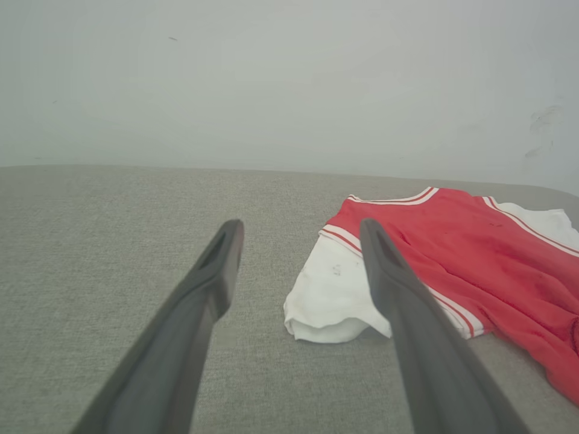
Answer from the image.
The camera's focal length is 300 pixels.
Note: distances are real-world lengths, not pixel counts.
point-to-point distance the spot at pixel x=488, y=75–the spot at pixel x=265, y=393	72.5 cm
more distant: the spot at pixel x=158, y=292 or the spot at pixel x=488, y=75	The spot at pixel x=488, y=75
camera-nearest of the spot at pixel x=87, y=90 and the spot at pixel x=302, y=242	The spot at pixel x=302, y=242
